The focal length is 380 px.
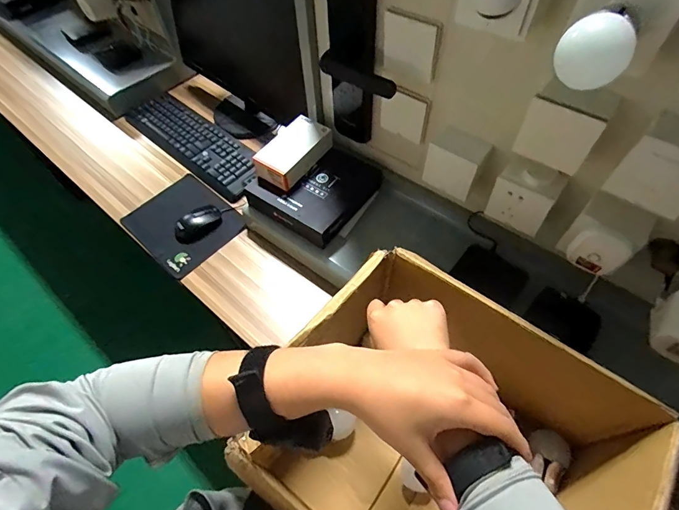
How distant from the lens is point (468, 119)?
25.92 inches

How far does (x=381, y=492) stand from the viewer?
56.4cm

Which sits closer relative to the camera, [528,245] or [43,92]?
[528,245]

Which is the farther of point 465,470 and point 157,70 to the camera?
point 157,70

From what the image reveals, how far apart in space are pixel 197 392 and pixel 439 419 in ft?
0.586

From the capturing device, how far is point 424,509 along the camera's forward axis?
548mm

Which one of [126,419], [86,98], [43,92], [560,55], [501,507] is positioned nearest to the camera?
[501,507]

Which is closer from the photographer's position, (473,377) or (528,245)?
(473,377)

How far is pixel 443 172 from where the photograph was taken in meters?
0.636

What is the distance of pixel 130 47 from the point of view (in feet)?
3.820

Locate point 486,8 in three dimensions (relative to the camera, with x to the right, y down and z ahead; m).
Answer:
(0.163, -0.274, 0.422)

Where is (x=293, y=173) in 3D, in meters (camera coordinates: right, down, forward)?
(-0.092, -0.161, 0.752)

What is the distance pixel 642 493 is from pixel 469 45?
1.947 ft

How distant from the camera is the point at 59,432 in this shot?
24.2 cm

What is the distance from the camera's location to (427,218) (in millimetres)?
834

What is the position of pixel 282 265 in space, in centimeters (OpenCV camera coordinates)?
(-12.7, 2.4, 84.7)

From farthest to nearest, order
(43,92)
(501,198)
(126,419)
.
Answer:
1. (43,92)
2. (501,198)
3. (126,419)

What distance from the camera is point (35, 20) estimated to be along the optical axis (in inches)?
52.22

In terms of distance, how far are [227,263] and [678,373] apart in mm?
833

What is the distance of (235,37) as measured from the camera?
1198 mm

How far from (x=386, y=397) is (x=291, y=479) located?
0.403 m

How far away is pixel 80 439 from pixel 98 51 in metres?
1.317

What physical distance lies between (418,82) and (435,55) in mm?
56
